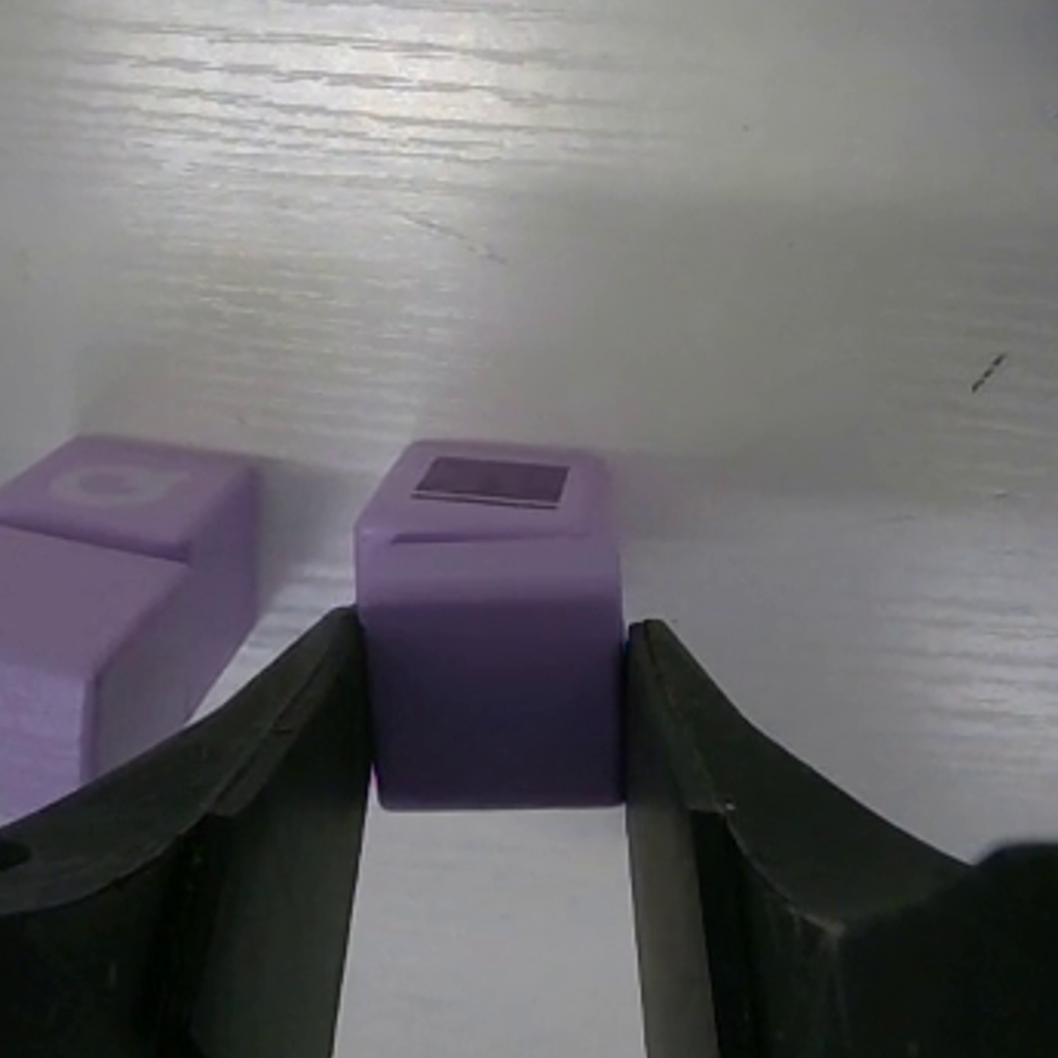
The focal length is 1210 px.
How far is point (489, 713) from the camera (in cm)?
14.1
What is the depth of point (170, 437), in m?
0.181
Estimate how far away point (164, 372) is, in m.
0.177
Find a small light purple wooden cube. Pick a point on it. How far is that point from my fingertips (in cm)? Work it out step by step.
Where the fingertips would meet: at (498, 643), depth: about 14.9 cm
Small light purple wooden cube: at (489, 550), depth: about 14.2 cm
Ahead = object depth - fingertip depth = 14.2 - 14.9 = -0.7 cm
Right of the fingertips: about -0.1 cm
Down from the fingertips: about -1.2 cm
Straight-line distance = sqrt(ahead^2 + right^2 + down^2) = sqrt((-0.7)^2 + (-0.1)^2 + (-1.2)^2) = 1.4 cm
